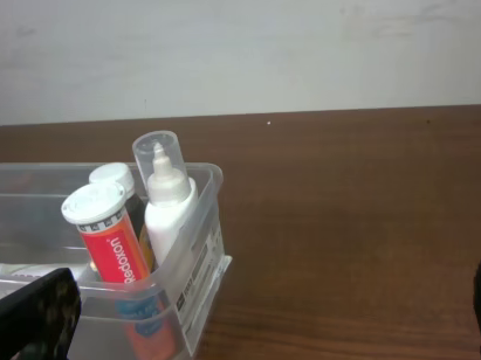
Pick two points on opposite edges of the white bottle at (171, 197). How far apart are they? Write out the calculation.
Physical size: about 3.4 cm
Endpoints: (149, 199), (197, 195)
Size in the image = sqrt((197 - 149)^2 + (199 - 195)^2) = 48 px
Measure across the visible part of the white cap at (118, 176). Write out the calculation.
Physical size: about 2.9 cm
Endpoints: (96, 169), (134, 181)
Size in the image = sqrt((134 - 96)^2 + (181 - 169)^2) = 40 px
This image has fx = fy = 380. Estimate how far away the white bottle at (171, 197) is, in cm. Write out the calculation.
Depth = focal length * physical size / size in the image = 380 * 3.4 / 48 = 26.9 cm
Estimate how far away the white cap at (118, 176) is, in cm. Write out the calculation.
Depth = focal length * physical size / size in the image = 380 * 2.9 / 40 = 27.6 cm
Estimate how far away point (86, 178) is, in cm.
34.0
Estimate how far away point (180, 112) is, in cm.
69.5
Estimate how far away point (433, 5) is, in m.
0.540
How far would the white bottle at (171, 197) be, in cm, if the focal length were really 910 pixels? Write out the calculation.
Depth = focal length * physical size / size in the image = 910 * 3.4 / 48 = 64.5 cm
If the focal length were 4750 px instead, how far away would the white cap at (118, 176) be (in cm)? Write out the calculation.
Depth = focal length * physical size / size in the image = 4750 * 2.9 / 40 = 344.4 cm
